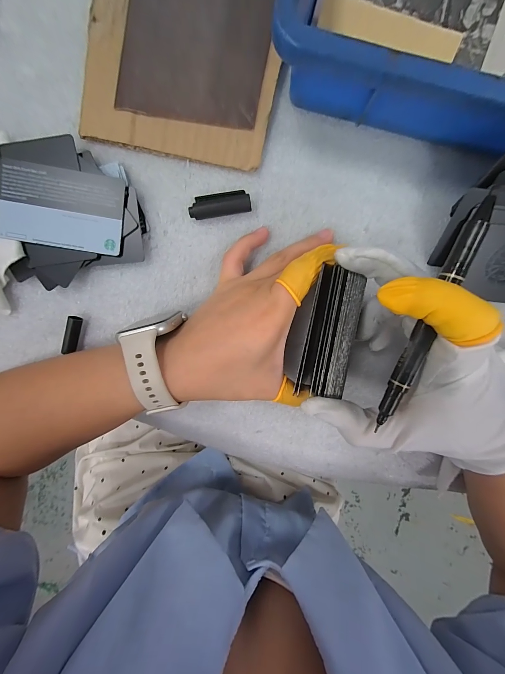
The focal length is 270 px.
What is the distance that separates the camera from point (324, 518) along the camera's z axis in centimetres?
24.2

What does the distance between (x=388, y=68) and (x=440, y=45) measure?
0.089 meters

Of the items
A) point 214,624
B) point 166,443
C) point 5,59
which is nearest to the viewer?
point 214,624

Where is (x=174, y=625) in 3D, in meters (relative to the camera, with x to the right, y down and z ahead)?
(-0.046, 0.169, 0.160)

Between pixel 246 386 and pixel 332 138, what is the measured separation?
0.188 metres

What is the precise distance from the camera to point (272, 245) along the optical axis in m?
0.210

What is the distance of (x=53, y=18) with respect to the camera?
18.9cm

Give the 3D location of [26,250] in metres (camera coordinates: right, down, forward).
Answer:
(-0.161, -0.061, 0.195)

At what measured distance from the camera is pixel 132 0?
0.180 m

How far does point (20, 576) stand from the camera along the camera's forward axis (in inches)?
6.50

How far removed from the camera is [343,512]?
3.437ft

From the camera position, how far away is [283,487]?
0.356 meters

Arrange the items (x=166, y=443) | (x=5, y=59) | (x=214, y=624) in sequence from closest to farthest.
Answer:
(x=214, y=624)
(x=5, y=59)
(x=166, y=443)

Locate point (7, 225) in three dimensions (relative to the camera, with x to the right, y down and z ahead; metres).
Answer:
(-0.170, -0.077, 0.190)

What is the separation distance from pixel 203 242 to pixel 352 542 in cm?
128.8

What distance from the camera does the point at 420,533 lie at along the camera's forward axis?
102.9 cm

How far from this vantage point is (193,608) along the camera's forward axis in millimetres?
168

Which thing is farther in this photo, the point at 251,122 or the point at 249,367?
the point at 251,122

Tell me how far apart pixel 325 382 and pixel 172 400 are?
9.7cm

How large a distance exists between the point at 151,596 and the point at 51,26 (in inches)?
15.14

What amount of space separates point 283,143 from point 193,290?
0.414 ft

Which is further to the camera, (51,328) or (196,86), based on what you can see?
(51,328)

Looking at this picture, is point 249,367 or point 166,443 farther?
point 166,443
